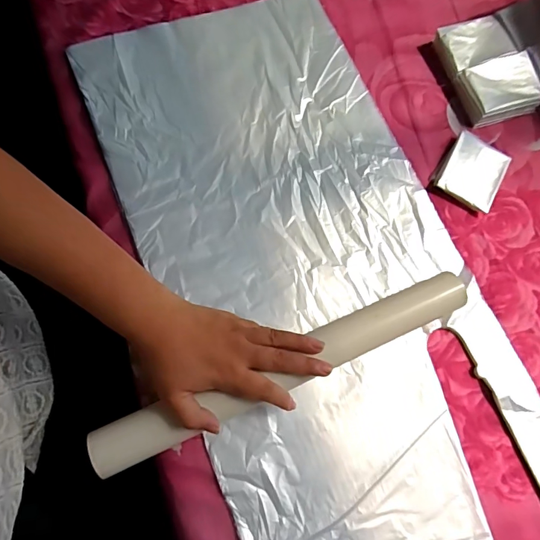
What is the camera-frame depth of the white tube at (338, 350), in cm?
38.0
